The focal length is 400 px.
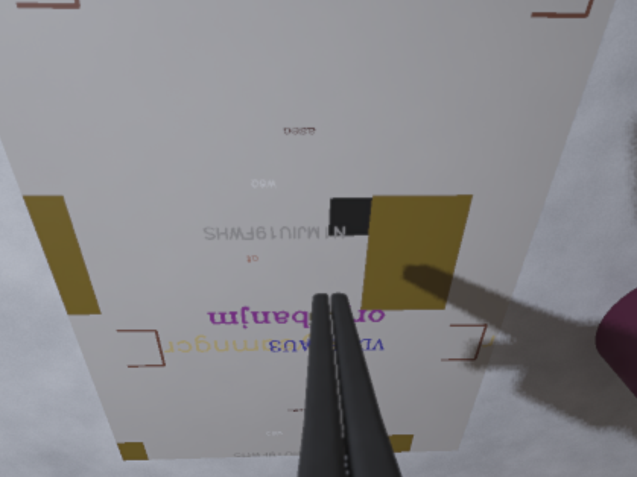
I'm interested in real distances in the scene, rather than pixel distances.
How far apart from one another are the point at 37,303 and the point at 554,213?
9.14 inches

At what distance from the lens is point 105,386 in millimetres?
213

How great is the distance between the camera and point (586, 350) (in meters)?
0.219

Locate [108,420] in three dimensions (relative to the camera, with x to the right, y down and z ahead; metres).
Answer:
(-0.119, 0.102, 0.228)

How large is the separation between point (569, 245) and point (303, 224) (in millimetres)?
119

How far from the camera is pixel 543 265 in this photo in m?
0.186

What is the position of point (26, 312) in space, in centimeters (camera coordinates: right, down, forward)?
(-13.5, 3.4, 18.3)

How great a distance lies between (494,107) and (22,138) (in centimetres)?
17.2

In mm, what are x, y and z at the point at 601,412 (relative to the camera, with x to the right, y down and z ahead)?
(171, 104, 250)

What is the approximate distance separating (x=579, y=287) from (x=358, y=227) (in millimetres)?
115

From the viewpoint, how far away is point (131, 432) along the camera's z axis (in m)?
0.235

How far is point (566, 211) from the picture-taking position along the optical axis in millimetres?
171

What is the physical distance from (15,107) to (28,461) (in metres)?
0.224

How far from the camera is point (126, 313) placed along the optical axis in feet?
0.613

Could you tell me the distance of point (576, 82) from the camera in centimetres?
14.1

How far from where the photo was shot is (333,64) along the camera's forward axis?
0.436 ft

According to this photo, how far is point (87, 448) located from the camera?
0.242 metres
